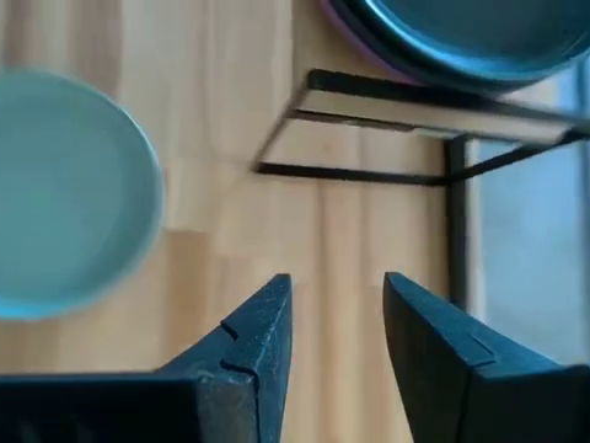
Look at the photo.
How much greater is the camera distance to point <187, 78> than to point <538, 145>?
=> 7.7cm.
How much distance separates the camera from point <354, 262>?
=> 38.6cm.
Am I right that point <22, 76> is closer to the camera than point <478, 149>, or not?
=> Yes.
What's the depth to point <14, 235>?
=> 30.9cm.
